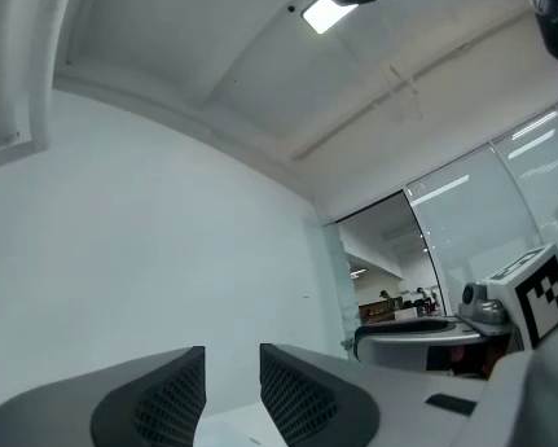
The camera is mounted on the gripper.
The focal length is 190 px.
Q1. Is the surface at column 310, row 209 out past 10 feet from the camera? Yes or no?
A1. No.

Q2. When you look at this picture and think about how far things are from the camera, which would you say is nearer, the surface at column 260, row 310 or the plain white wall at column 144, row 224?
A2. The plain white wall at column 144, row 224.

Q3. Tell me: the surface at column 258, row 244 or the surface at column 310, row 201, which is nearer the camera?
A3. The surface at column 258, row 244.

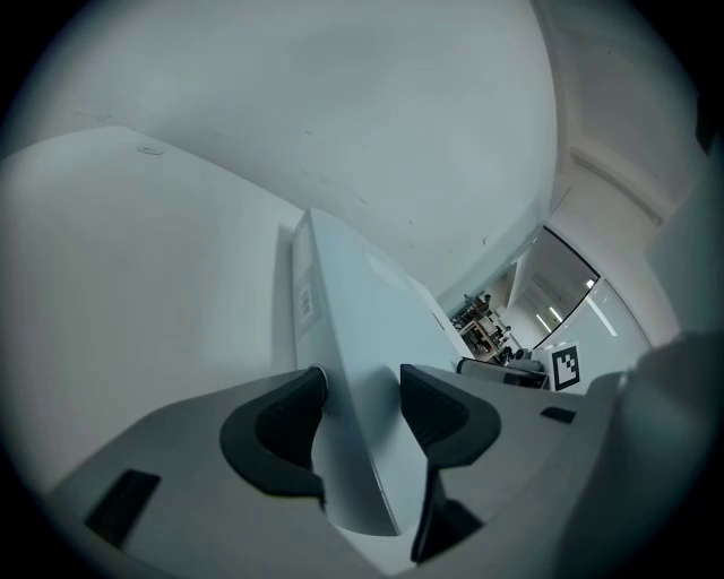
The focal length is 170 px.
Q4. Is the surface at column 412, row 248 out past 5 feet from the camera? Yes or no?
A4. No.

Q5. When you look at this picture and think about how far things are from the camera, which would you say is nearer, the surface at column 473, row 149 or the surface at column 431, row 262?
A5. The surface at column 473, row 149.

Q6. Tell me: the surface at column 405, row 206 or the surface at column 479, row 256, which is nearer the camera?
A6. The surface at column 405, row 206.

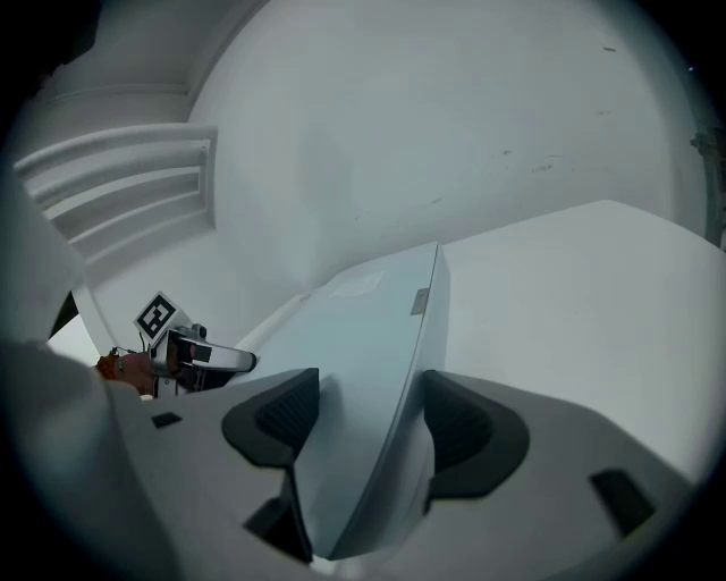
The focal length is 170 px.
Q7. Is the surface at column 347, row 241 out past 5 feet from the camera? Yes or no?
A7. No.

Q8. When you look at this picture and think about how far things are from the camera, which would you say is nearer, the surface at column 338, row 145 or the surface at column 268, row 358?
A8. The surface at column 268, row 358.

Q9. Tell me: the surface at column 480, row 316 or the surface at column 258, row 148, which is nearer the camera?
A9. The surface at column 480, row 316.

